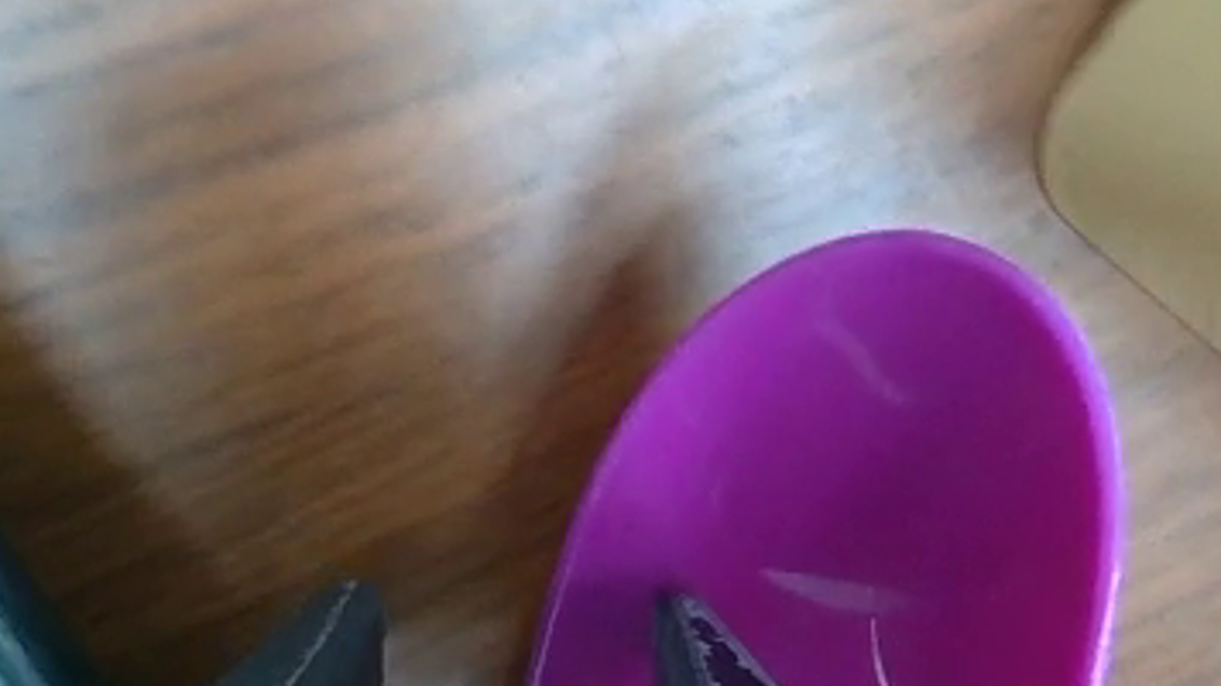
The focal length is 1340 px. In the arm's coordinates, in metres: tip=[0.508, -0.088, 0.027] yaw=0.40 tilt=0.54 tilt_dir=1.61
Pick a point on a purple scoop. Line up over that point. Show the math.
Purple scoop: pixel (866, 457)
Going straight down, the gripper lands at: (501, 575)
Gap right in the image ≈ 0.038 m
Gap up in the image ≈ 0.016 m
Image right, in the arm's axes = (cos(yaw), sin(yaw)) = (cos(0.40), sin(0.40)) = (0.921, 0.389)
Image up, in the arm's axes = (-sin(yaw), cos(yaw)) = (-0.389, 0.921)
Move = gap right × image right + gap up × image up = 0.038 × (0.921, 0.389) + 0.016 × (-0.389, 0.921) = (0.029, 0.030) m
Goal = tip + move = (0.508, -0.088) + (0.029, 0.030) = (0.537, -0.058) m
Length of the move = √(0.029² + 0.030²) = 0.042 m
Lined up already (within 0.02 m)? 0.042 ≥ 0.02, so no
